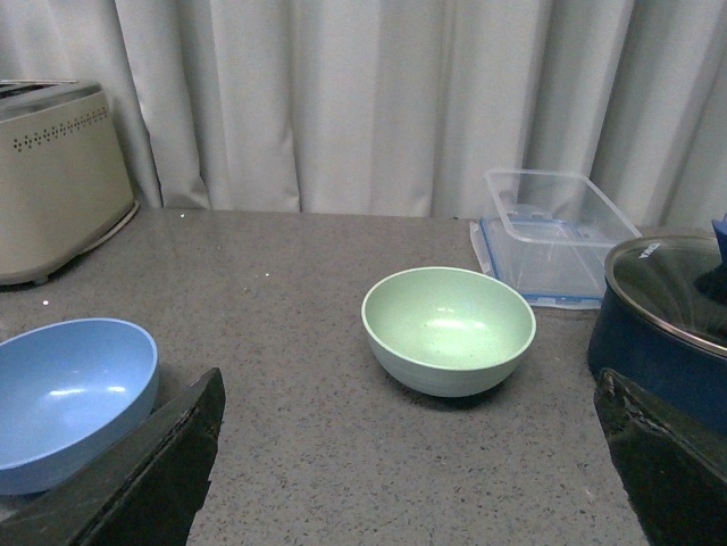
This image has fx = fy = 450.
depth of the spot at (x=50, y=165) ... 50.1 centimetres
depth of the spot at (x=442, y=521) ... 26.9 centimetres
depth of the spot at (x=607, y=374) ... 9.6 centimetres
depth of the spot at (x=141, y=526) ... 7.2 centimetres
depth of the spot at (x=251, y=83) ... 58.3 centimetres
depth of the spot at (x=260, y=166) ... 65.0 centimetres
